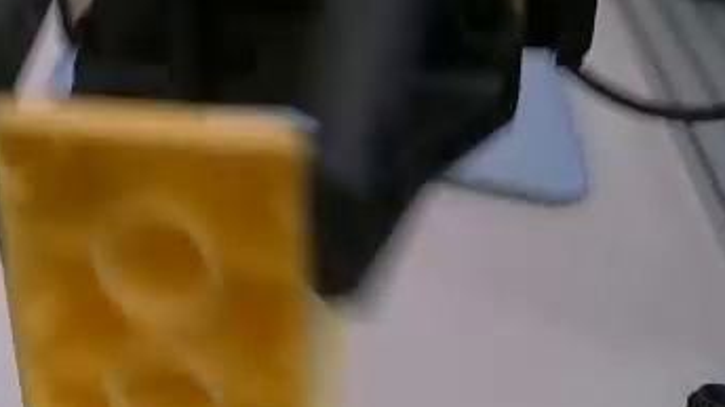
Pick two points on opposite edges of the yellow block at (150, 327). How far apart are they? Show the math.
True span ~ 2.9 cm
Endpoints: (13, 327), (317, 327)
Apparent span = 317 - 13 = 304 px
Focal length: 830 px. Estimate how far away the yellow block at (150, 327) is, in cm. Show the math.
Distance = focal length * true span / apparent span = 830 * 2.9 / 304 = 7.9 cm
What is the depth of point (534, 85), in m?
0.671
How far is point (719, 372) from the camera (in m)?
0.456
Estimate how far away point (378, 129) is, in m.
0.069
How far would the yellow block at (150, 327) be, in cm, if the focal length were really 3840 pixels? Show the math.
Distance = focal length * true span / apparent span = 3840 * 2.9 / 304 = 36.6 cm
